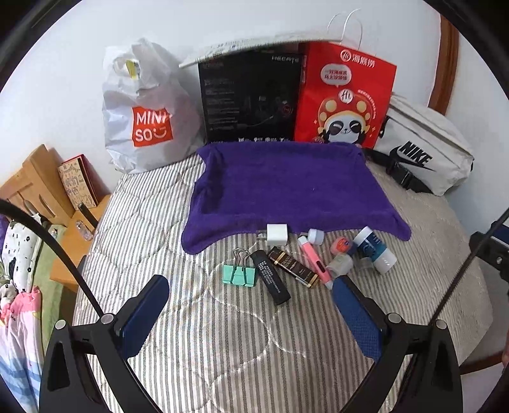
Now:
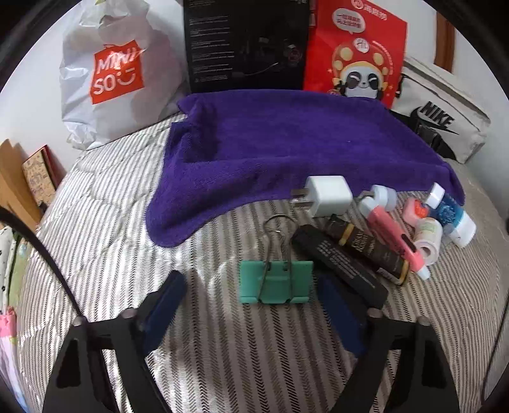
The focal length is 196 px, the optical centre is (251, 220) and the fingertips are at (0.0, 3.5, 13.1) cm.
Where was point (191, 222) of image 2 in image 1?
[205, 242]
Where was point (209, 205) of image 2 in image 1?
[214, 234]
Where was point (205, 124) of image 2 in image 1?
[214, 176]
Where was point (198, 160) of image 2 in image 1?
[209, 212]
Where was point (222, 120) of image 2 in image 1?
[227, 168]
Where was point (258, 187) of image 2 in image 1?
[239, 227]
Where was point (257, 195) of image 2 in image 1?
[239, 230]
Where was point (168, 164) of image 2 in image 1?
[193, 208]
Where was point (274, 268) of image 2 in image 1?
[237, 269]
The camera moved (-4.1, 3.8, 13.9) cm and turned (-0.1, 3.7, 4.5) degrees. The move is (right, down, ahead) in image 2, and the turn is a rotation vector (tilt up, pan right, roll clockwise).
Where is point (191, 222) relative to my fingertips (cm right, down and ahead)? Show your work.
Same point in image 1: (205, 242)
Lens distortion: too large to triangulate
Depth by eye ≈ 14.0 cm
Right of the camera = (x − centre x) × depth ÷ focal length = (191 − 251) × 14.0 ÷ 196 = -4.3 cm
Down from the camera = (y − centre y) × depth ÷ focal length = (222 − 220) × 14.0 ÷ 196 = 0.1 cm
From the fingertips = (right, down, depth) − fingertips = (-4.3, 0.1, 14.0) − (0.0, 3.5, 13.1) = (-4.3, -3.4, 0.9) cm
Between the fingers? no
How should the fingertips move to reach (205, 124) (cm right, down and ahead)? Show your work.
Same point in image 1: (214, 176)
Lens distortion: too large to triangulate
Depth by eye ≈ 20.6 cm
Right of the camera ≈ -5.5 cm
Down from the camera ≈ -11.4 cm
From the fingertips = (right, down, depth) − fingertips = (-5.5, -11.4, 20.6) − (0.0, 3.5, 13.1) = (-5.5, -14.9, 7.5) cm
Between the fingers? no
